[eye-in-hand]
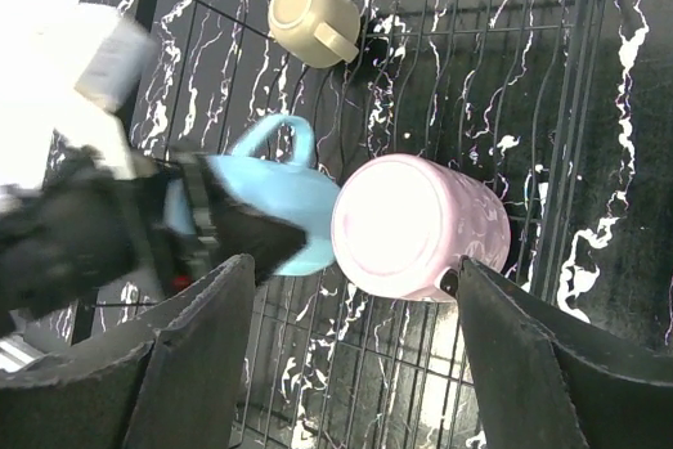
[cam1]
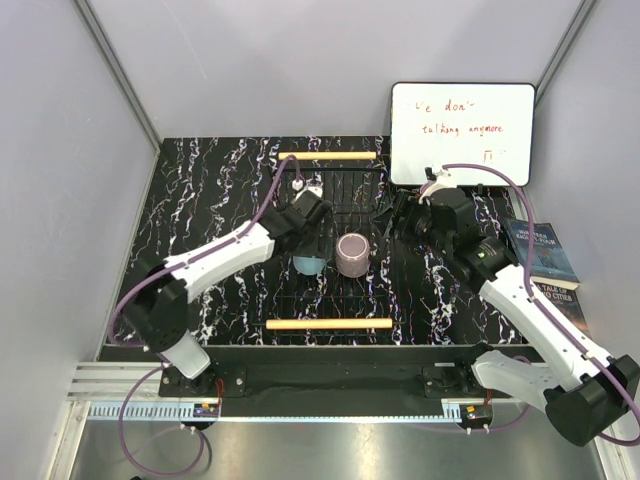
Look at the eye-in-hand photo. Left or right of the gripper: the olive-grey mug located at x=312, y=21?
left
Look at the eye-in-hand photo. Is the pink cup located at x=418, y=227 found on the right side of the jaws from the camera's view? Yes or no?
yes
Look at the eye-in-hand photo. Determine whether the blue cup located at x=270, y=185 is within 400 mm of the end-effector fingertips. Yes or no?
yes
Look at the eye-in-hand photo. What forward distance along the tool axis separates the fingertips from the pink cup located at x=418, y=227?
88 mm
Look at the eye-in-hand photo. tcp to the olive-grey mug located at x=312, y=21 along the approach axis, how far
272 mm
